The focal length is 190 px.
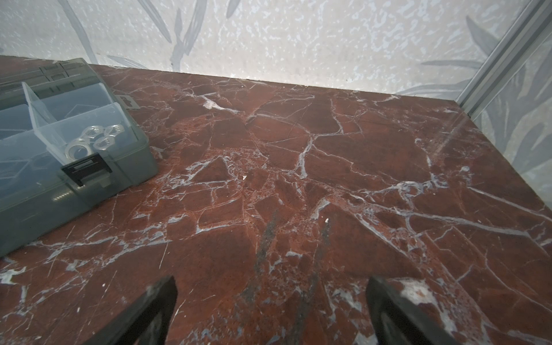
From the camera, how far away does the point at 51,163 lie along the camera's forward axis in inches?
7.92

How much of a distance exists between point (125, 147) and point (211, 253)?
124mm

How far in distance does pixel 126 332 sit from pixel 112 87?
1.415 ft

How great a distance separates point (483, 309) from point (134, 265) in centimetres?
28.7

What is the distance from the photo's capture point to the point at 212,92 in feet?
1.174

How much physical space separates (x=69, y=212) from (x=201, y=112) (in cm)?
20.0

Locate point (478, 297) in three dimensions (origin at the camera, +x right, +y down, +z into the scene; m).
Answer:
(0.173, 0.095, 0.160)

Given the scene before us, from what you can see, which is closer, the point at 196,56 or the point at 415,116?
the point at 415,116

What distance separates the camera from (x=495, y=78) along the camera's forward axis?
327mm

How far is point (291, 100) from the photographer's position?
13.73 inches

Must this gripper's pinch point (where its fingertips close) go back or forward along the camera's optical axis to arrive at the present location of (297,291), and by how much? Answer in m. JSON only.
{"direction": "forward", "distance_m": 0.063}

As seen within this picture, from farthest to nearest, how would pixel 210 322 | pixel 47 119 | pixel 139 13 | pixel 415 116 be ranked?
pixel 139 13 > pixel 415 116 > pixel 47 119 > pixel 210 322

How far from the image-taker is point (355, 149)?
271 mm

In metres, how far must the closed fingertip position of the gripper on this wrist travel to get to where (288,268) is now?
0.080

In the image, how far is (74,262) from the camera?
16.7 centimetres

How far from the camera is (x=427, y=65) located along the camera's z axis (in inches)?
14.18

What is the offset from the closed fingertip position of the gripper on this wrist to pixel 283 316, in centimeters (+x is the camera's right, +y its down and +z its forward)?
(1.2, 5.0, 5.2)

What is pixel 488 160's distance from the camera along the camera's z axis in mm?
266

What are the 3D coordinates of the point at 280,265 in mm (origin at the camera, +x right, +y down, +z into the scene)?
(10, 75, 170)

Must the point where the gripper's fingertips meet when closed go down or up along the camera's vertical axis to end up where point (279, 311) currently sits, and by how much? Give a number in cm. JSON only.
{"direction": "down", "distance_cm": 4.8}

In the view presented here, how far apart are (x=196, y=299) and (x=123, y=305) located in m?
0.055

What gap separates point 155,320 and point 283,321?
0.099m

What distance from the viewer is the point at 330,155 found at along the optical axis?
0.262 metres

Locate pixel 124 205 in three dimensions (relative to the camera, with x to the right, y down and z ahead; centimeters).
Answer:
(-15.0, 3.1, 20.3)

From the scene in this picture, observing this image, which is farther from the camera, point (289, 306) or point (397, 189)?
point (397, 189)

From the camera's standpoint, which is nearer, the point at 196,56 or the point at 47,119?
the point at 47,119

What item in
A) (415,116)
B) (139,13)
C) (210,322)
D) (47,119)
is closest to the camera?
(210,322)
